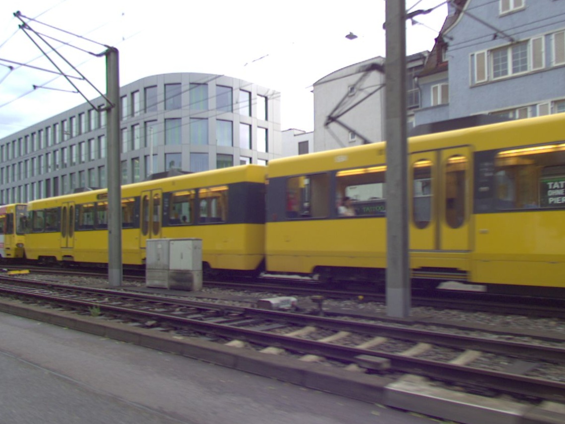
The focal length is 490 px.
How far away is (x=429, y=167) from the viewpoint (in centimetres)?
1007

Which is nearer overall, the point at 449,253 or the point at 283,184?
the point at 449,253

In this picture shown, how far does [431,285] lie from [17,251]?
24736 millimetres

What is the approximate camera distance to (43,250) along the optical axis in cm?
2468

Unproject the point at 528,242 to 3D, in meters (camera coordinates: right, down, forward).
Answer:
(4.38, 0.53, 8.59)

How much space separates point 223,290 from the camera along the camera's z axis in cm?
1432

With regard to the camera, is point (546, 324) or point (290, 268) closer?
point (546, 324)

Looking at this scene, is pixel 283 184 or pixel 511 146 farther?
pixel 283 184

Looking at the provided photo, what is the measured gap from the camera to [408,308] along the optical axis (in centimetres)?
878

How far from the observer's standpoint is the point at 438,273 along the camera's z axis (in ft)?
32.2

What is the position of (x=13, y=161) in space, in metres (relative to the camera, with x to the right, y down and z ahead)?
(-41.78, -7.58, 78.81)

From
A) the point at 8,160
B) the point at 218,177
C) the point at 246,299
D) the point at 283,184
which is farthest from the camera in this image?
the point at 8,160

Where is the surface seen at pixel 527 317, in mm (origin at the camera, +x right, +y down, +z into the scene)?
(4440, 1868, 8734)

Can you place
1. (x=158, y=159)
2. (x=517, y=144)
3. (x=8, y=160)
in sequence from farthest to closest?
(x=8, y=160), (x=158, y=159), (x=517, y=144)

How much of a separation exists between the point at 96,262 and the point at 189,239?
22.0 ft

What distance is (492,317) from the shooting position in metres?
8.76

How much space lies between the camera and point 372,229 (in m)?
11.0

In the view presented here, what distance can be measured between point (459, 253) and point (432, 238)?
2.12ft

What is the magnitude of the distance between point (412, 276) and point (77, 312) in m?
6.55

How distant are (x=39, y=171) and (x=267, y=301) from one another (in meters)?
69.8

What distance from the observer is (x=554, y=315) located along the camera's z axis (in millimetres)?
8575

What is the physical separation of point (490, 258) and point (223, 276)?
346 inches

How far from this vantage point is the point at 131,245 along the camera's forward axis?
61.0 feet
